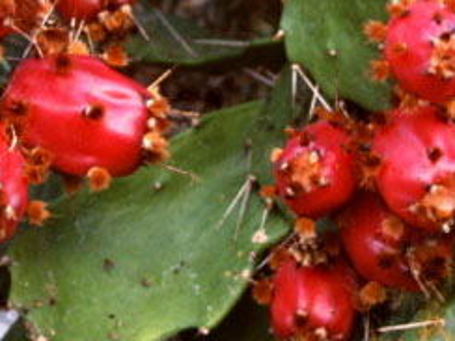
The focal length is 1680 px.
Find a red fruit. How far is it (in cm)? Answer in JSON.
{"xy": [84, 114], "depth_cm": 39.5}
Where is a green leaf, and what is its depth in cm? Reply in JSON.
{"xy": [148, 248], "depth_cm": 43.3}
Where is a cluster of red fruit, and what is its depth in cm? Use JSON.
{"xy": [56, 28], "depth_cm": 40.1}
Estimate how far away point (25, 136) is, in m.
0.40
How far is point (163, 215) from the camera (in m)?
0.44
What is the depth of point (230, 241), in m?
0.43
